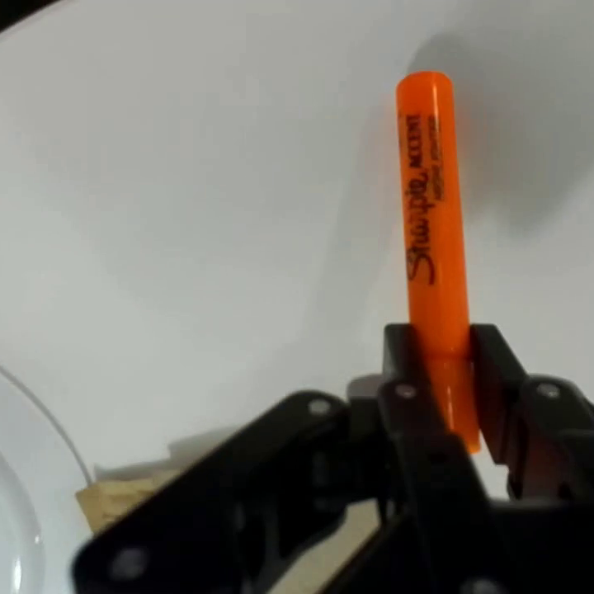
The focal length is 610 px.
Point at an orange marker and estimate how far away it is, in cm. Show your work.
Pixel: (432, 206)
Opposite edges: (406, 266), (465, 261)
Size in pixels = √((465 − 406)² + (266 − 261)²) = 59 px
Real size ≈ 1.6 cm
Depth = focal length × real size / size in pixels = 610 × 1.6 / 59 = 16.5 cm
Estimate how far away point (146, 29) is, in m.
0.200
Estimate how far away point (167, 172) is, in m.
0.209
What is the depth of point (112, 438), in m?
0.231
